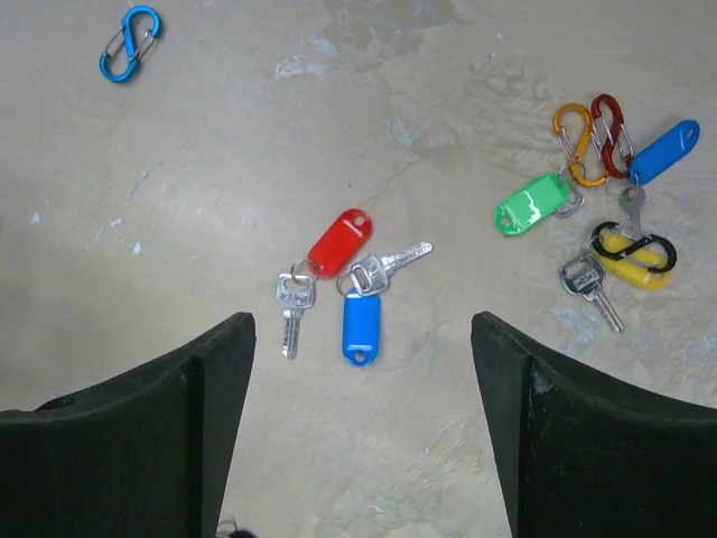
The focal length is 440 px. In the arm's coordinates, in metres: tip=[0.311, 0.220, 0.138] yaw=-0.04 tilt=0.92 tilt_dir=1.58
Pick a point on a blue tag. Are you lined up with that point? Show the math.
Blue tag: at (362, 311)
Spot straight below the gripper: (377, 306)
Offset right in the picture ≈ -0.009 m
Offset up in the picture ≈ -0.002 m
Picture right, in the arm's axes = (cos(yaw), sin(yaw)) = (cos(-0.04), sin(-0.04)) = (0.999, -0.040)
Picture up, in the arm's axes = (-sin(yaw), cos(yaw)) = (0.040, 0.999)
Move = offset right · picture right + offset up · picture up = -0.009 · (0.999, -0.040) + (-0.002) · (0.040, 0.999) = (-0.009, -0.002) m
New position = tip + move = (0.311, 0.220) + (-0.009, -0.002) = (0.302, 0.218) m
Distance to move = √((-0.009)² + (-0.002)²) = 0.009 m
Lined up (within 0.02 m)? 0.009 < 0.02, so yes
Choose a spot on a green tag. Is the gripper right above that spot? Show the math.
Green tag: at (546, 193)
Spot straight below the gripper: (377, 306)
Offset right in the picture ≈ 0.101 m
Offset up in the picture ≈ 0.067 m
Picture right, in the arm's axes = (cos(yaw), sin(yaw)) = (cos(-0.04), sin(-0.04)) = (0.999, -0.040)
Picture up, in the arm's axes = (-sin(yaw), cos(yaw)) = (0.040, 0.999)
Move = offset right · picture right + offset up · picture up = 0.101 · (0.999, -0.040) + 0.067 · (0.040, 0.999) = (0.104, 0.063) m
New position = tip + move = (0.311, 0.220) + (0.104, 0.063) = (0.415, 0.283) m
Distance to move = √(0.104² + 0.063²) = 0.122 m
Lined up (within 0.02 m)? 0.122 ≥ 0.02, so no
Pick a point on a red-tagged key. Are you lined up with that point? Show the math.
Red-tagged key: at (352, 229)
Spot straight below the gripper: (377, 306)
Offset right in the picture ≈ -0.015 m
Offset up in the picture ≈ 0.047 m
Picture right, in the arm's axes = (cos(yaw), sin(yaw)) = (cos(-0.04), sin(-0.04)) = (0.999, -0.040)
Picture up, in the arm's axes = (-sin(yaw), cos(yaw)) = (0.040, 0.999)
Move = offset right · picture right + offset up · picture up = -0.015 · (0.999, -0.040) + 0.047 · (0.040, 0.999) = (-0.013, 0.048) m
New position = tip + move = (0.311, 0.220) + (-0.013, 0.048) = (0.298, 0.268) m
Distance to move = √((-0.013)² + 0.048²) = 0.050 m
Lined up (within 0.02 m)? 0.050 ≥ 0.02, so no
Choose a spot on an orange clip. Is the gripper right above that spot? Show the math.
Orange clip: at (574, 154)
Spot straight below the gripper: (377, 306)
Offset right in the picture ≈ 0.118 m
Offset up in the picture ≈ 0.091 m
Picture right, in the arm's axes = (cos(yaw), sin(yaw)) = (cos(-0.04), sin(-0.04)) = (0.999, -0.040)
Picture up, in the arm's axes = (-sin(yaw), cos(yaw)) = (0.040, 0.999)
Move = offset right · picture right + offset up · picture up = 0.118 · (0.999, -0.040) + 0.091 · (0.040, 0.999) = (0.122, 0.086) m
New position = tip + move = (0.311, 0.220) + (0.122, 0.086) = (0.433, 0.306) m
Distance to move = √(0.122² + 0.086²) = 0.149 m
Lined up (within 0.02 m)? 0.149 ≥ 0.02, so no
